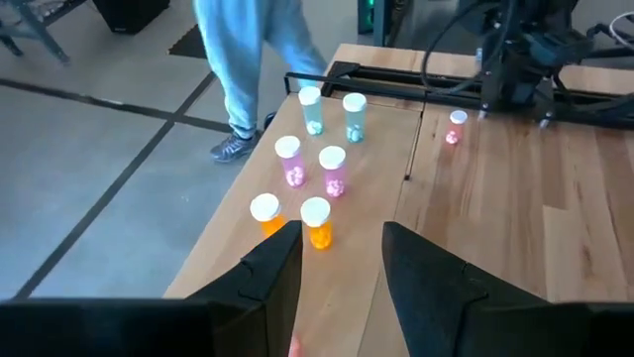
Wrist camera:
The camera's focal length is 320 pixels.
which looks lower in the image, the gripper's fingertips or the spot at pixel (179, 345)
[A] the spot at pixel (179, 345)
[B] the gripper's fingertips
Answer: A
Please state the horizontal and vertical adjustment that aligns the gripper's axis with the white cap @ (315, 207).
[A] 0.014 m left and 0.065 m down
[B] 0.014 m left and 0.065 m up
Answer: A
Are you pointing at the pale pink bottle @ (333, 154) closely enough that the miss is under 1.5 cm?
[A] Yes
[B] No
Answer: B
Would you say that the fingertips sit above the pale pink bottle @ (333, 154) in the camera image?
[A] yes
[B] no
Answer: B
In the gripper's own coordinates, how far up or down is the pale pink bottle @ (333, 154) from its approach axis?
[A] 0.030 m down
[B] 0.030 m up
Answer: A
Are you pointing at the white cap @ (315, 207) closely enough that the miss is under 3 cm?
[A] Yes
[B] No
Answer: B
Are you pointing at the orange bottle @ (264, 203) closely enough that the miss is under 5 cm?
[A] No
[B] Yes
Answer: A
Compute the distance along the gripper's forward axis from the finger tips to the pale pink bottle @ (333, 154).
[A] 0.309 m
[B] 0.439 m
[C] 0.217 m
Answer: C
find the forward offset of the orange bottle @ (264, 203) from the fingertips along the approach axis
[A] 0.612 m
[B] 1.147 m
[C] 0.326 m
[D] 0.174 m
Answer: D
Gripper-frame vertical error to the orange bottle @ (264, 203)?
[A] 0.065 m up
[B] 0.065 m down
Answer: B
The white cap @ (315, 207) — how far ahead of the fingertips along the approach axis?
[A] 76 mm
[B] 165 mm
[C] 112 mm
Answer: B
